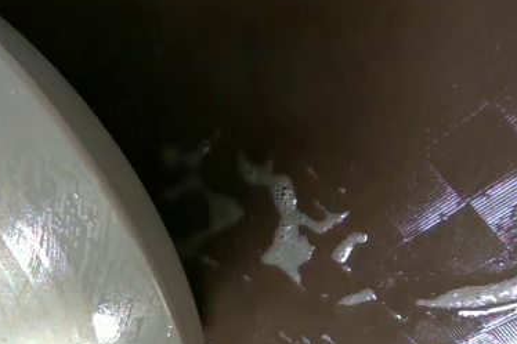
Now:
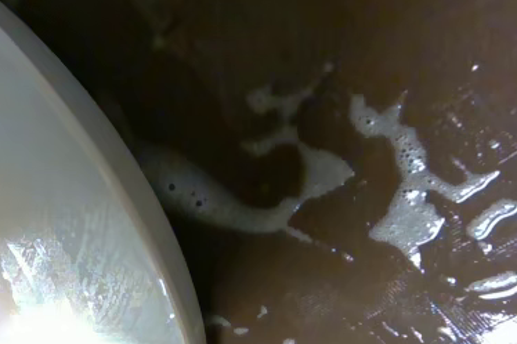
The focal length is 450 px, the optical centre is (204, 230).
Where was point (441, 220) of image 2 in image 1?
[312, 248]
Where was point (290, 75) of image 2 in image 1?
[191, 136]
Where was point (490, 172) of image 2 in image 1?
[342, 211]
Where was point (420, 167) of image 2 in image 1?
[293, 207]
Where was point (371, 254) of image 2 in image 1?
[264, 275]
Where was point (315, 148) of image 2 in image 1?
[216, 192]
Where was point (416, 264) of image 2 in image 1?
[298, 283]
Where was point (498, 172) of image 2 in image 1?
[348, 211]
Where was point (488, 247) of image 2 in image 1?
[349, 270]
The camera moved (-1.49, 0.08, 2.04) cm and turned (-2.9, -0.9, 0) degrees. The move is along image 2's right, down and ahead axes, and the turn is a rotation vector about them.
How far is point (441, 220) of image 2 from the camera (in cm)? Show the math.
Same point in image 1: (312, 248)
Lens distortion: small
Corrected for the turn = (312, 248) rotated by (2.9, 0.9, 0) degrees = (319, 225)
Parallax in x = 319 − 441 = -122 px
Pixels from centre = 319 − 204 = 115 px
Depth = (focal length × move right − pixels from centre × move ahead) ÷ parallax = (450 × (-1.49) − 115 × 2.04) ÷ (-122) = (-670.5 − 234.6) ÷ (-122) = -905.1 ÷ (-122) = 7.4 cm
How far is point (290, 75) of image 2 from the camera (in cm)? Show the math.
Same point in image 1: (191, 136)
Lens distortion: small
Corrected for the turn = (191, 136) rotated by (2.9, 0.9, 0) degrees = (198, 112)
Parallax in x = 198 − 290 = -92 px
Pixels from centre = 198 − 204 = -6 px
Depth = (focal length × move right − pixels from centre × move ahead) ÷ parallax = (450 × (-1.49) − (-6) × 2.04) ÷ (-92) = (-670.5 − (-12.24)) ÷ (-92) = -658.26 ÷ (-92) = 7.2 cm
